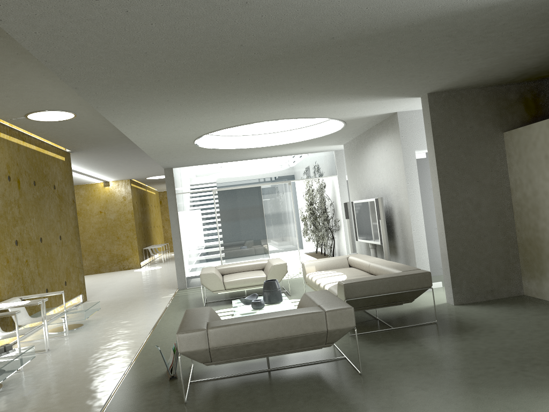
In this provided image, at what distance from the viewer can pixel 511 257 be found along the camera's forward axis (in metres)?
6.10

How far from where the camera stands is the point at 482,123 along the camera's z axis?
20.0 feet

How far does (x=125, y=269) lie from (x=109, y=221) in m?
1.84

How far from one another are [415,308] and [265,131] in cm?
443

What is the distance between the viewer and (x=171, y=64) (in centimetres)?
377

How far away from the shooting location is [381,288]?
206 inches

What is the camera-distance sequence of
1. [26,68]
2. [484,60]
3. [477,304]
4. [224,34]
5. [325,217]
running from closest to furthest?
1. [224,34]
2. [484,60]
3. [26,68]
4. [477,304]
5. [325,217]

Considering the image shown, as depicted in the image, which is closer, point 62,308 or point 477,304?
point 477,304

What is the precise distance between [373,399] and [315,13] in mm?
2729

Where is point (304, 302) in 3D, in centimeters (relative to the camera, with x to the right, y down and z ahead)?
(30, 96, 471)

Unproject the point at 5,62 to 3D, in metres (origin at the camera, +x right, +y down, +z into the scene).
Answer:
(-2.77, -1.48, 4.89)

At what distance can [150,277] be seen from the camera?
13911mm

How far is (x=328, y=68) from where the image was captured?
4405 millimetres

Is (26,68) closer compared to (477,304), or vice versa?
(26,68)

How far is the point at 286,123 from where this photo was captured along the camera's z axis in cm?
837

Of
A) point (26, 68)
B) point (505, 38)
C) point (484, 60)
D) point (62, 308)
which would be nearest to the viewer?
point (505, 38)

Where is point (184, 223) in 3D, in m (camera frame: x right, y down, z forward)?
(-2.00, 0.40, 10.60)

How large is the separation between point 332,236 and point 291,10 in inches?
365

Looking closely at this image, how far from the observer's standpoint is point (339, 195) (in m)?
11.0

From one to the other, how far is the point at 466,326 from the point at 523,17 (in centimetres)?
303

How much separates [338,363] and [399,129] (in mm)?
3968

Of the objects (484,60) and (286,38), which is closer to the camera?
(286,38)

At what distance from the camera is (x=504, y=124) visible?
242 inches
